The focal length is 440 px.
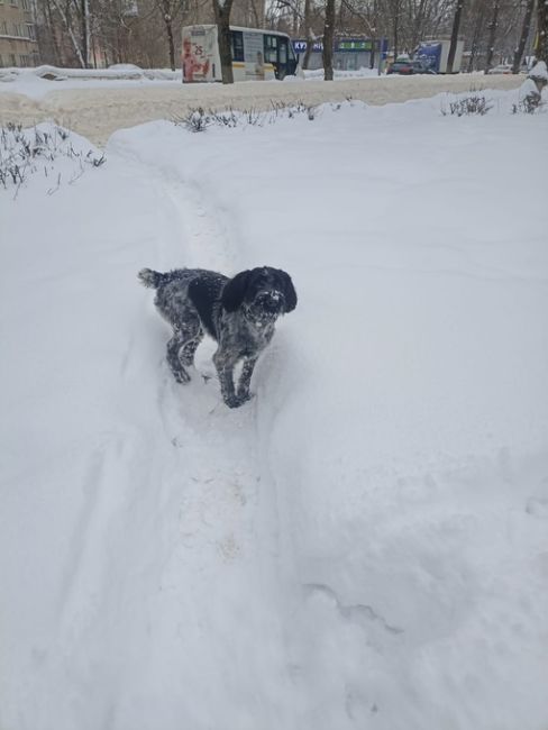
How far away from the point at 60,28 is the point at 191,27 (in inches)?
1065

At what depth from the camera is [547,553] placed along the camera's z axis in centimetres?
183

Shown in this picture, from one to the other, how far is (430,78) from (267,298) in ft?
89.1

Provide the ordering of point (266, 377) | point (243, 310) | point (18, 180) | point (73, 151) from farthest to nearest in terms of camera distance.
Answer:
point (73, 151), point (18, 180), point (266, 377), point (243, 310)

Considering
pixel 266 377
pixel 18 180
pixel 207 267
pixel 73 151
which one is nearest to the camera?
pixel 266 377

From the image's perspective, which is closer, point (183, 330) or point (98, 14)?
point (183, 330)

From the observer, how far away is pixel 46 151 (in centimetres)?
920

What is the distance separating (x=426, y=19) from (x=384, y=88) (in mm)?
34535

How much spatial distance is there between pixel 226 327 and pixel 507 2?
52.5m

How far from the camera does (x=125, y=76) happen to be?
24.2m

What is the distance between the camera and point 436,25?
163ft

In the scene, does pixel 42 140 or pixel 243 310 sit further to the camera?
pixel 42 140

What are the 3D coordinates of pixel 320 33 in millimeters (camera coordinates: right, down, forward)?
(4911, -34967, 46688)

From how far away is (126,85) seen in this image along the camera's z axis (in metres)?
17.1

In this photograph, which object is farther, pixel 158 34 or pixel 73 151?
pixel 158 34

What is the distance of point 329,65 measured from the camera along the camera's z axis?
21891 mm

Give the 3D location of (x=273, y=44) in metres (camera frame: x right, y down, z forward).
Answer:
(-0.03, -18.03, 24.92)

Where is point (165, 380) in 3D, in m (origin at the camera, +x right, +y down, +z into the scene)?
(-0.88, 0.12, 3.59)

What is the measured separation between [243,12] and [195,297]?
192 feet

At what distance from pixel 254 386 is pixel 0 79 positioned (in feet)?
69.9

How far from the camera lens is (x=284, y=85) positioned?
18.3m

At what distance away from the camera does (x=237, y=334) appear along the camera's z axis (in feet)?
10.3

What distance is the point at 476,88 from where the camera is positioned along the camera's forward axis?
869 inches
